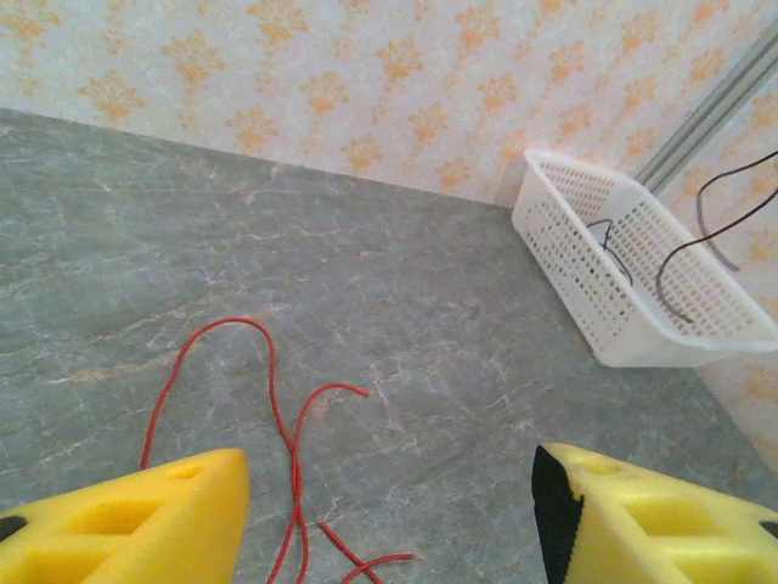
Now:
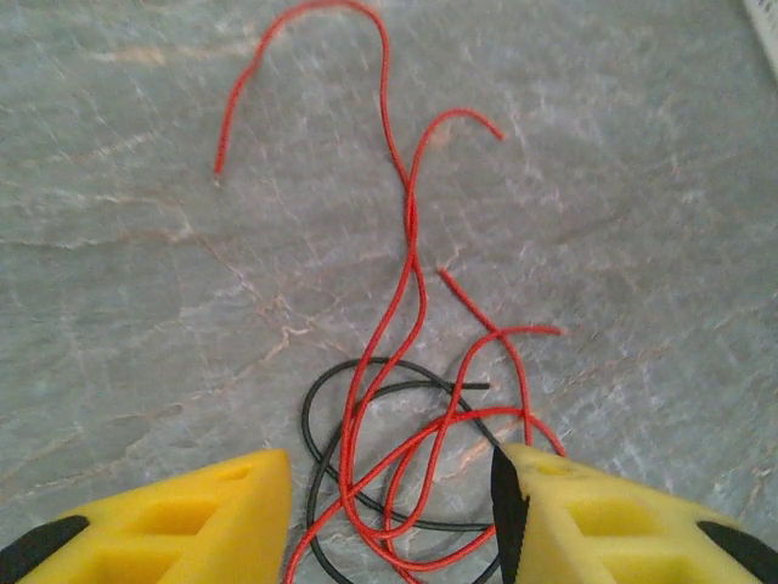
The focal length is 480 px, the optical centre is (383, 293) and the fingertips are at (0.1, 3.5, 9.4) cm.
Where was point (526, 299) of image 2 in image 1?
[394, 538]
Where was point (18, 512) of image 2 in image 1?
out of view
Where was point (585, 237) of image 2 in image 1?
[439, 475]
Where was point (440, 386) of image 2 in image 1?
out of view
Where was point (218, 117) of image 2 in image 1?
[143, 418]
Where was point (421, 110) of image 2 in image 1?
[304, 388]
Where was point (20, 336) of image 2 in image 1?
out of view
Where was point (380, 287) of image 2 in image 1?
[271, 546]
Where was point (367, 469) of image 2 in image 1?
out of view
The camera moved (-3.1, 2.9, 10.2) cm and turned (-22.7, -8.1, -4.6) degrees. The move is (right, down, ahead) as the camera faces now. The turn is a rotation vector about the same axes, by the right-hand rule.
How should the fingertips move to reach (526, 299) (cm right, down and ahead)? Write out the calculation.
Same point in image 1: (394, 538)
Lens distortion: small
Without the rotation = (394, 538) rotated by (22.7, 8.1, 4.6) degrees = (448, 333)
Disparity in x = 448 - 526 = -78 px
Pixels from centre = 448 - 383 = 65 px
Depth = (focal length * move right - pixels from centre * move ahead) / disparity = (480 * (-3.1) - 65 * 10.2) / (-78) = (-1488 - 663) / (-78) = -2151 / (-78) = 27.6 cm
Right of the camera = (x - centre x) * depth / focal length = (526 - 383) * 27.6 / 480 = 8.2 cm
Down from the camera = (y - centre y) * depth / focal length = (299 - 293) * 27.6 / 480 = 0.3 cm
From the fingertips = (right, down, depth) - fingertips = (8.2, 0.3, 27.6) - (0.1, 3.5, 9.4) = (8.1, -3.2, 18.2) cm
Between the fingers? no
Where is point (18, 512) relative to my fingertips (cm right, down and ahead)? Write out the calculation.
Same point in image 1: out of view, so can't triangulate
Depth by eye ~ 16.9 cm
Right of the camera ~ -13.0 cm
Down from the camera ~ 7.8 cm
From the fingertips = (right, down, depth) - fingertips = (-13.0, 7.8, 16.9) - (0.1, 3.5, 9.4) = (-13.1, 4.3, 7.5) cm
Between the fingers? no
